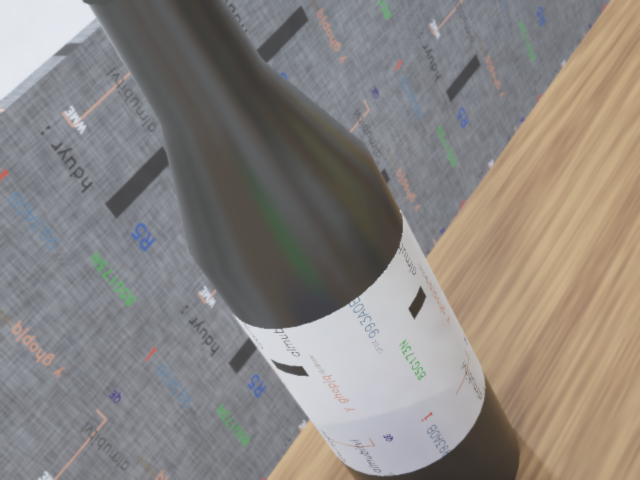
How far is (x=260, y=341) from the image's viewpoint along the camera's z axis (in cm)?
26.1

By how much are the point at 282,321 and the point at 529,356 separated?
0.14 metres

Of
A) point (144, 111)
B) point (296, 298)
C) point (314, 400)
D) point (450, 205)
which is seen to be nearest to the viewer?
point (296, 298)

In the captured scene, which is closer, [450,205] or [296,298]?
[296,298]

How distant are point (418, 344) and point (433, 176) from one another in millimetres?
603

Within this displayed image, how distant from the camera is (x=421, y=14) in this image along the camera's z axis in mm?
809

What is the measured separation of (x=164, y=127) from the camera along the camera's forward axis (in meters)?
0.23

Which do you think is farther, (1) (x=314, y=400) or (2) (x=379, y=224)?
(1) (x=314, y=400)

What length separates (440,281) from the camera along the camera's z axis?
1.340ft

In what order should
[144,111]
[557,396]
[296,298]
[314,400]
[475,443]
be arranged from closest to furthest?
[296,298] < [314,400] < [475,443] < [557,396] < [144,111]

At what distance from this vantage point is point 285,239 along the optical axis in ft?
0.75

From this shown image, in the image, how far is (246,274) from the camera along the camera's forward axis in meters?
0.24

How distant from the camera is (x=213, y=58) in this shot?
0.701ft

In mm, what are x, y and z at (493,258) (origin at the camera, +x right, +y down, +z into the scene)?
(80, 9, 404)

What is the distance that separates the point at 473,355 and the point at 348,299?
0.239 ft

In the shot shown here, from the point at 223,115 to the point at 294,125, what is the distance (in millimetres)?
19

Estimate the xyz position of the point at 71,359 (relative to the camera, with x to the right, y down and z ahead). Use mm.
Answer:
(-168, 81, 595)

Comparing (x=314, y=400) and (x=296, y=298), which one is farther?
(x=314, y=400)

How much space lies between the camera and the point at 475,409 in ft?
0.95

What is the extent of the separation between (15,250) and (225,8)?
1.259 feet

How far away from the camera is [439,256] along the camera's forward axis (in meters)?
0.42

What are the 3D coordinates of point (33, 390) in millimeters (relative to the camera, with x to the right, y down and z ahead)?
(-188, 99, 578)
